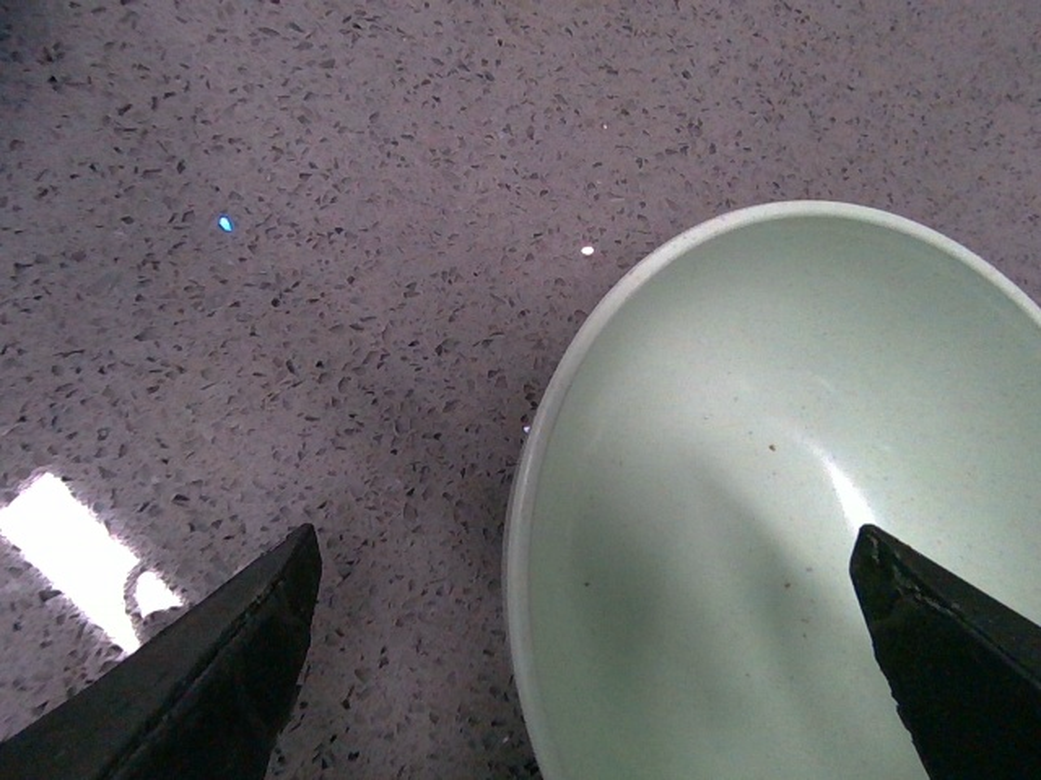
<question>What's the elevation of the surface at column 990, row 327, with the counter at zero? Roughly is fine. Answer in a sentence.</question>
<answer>Its height is 5 cm.</answer>
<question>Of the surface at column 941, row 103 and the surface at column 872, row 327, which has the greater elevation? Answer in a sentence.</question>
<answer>It's the surface at column 872, row 327.</answer>
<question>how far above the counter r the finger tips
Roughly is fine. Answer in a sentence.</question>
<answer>I'd estimate 5 cm.</answer>
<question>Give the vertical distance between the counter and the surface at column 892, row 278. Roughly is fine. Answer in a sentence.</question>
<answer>It's 5 cm up.</answer>
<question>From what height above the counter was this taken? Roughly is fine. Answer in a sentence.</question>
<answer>The camera is at 14 cm.</answer>
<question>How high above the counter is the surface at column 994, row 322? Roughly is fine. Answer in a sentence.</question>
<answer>Its height is 5 cm.</answer>
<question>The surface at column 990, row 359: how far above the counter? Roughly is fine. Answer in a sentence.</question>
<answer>Its height is 5 cm.</answer>
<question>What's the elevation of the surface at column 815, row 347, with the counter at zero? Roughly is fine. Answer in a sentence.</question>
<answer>It's 3 cm up.</answer>
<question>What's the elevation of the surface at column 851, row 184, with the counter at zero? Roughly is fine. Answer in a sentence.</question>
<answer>It's 0 cm up.</answer>
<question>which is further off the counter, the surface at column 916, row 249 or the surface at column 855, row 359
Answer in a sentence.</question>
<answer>It's the surface at column 916, row 249.</answer>
